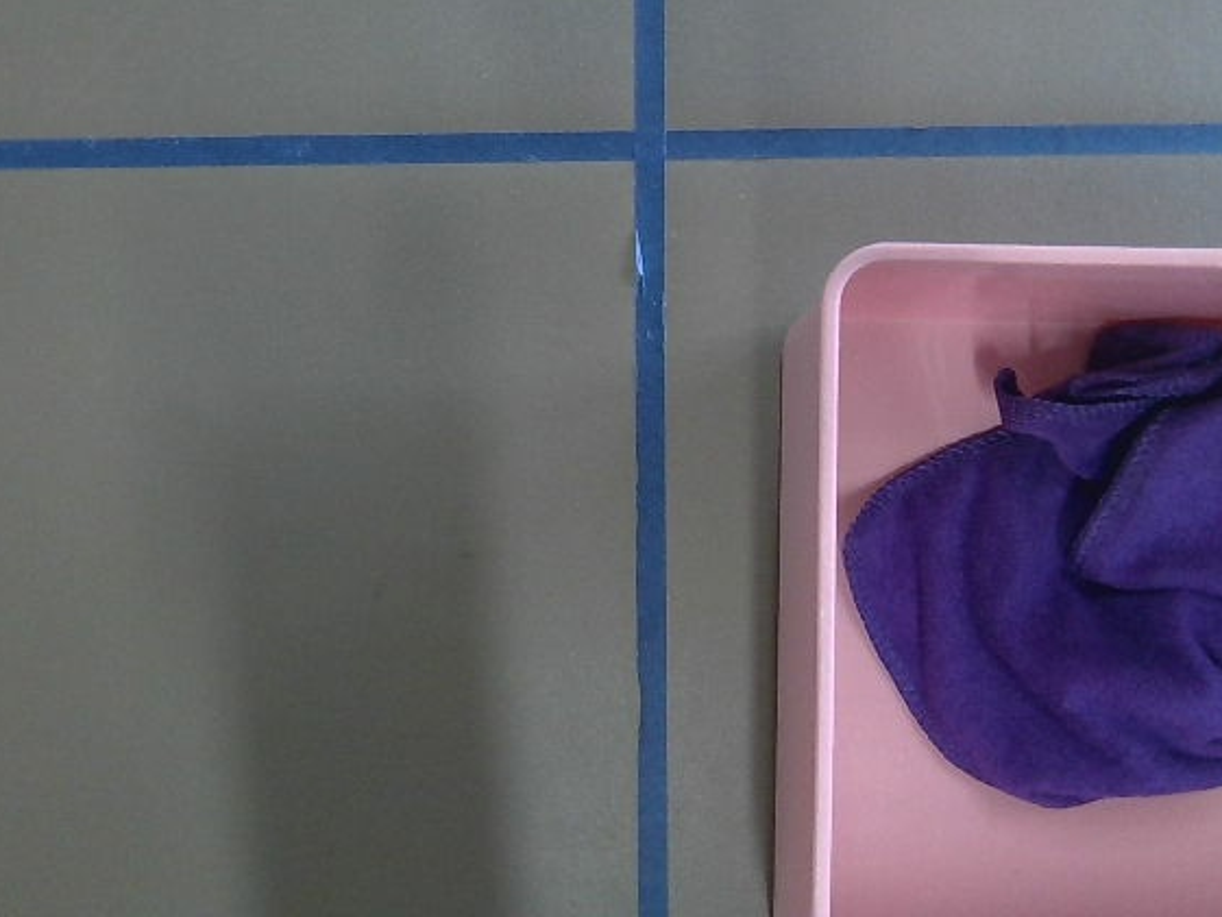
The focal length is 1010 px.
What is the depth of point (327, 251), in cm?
34.6
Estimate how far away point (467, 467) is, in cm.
34.6
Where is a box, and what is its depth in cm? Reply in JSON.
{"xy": [887, 830], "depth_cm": 34.1}
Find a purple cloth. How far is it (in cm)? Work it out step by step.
Location: (1066, 573)
Edge pixels: (1059, 386), (1059, 804)
Size in pixels = 804 − 386 = 418 px
Physical size ≈ 13.4 cm
Distance from the camera = focal length × physical size ÷ size in pixels = 1010 × 13.4 ÷ 418 = 32.4 cm
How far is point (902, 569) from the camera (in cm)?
33.0
